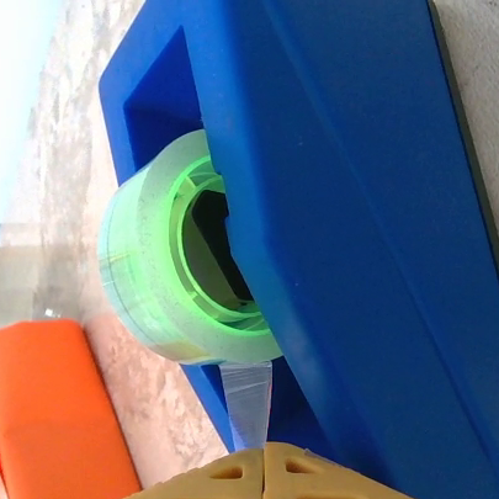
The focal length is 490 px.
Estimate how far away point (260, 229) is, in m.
0.079
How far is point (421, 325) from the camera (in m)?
0.093
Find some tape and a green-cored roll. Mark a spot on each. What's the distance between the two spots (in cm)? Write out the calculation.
Tape: at (251, 399), depth ≈ 10.1 cm
Green-cored roll: at (150, 272), depth ≈ 8.4 cm
Difference across the image ≈ 3.1 cm
Depth difference = 10.1 - 8.4 = 1.7 cm
Total distance = sqrt(difference across the image^2 + depth difference^2) = sqrt(3.1^2 + 1.7^2) = 3.5 cm
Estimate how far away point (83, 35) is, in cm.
29.6
